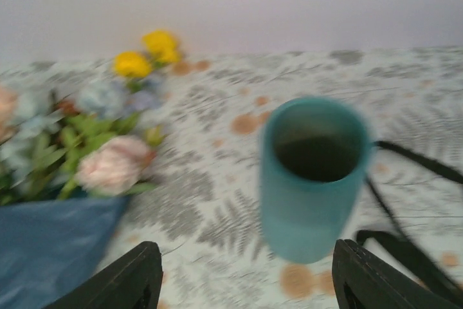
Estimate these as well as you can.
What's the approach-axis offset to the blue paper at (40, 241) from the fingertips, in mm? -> 169 millimetres.
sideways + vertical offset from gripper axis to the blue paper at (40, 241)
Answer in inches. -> Go 9.7 inches left and 6.1 inches down.
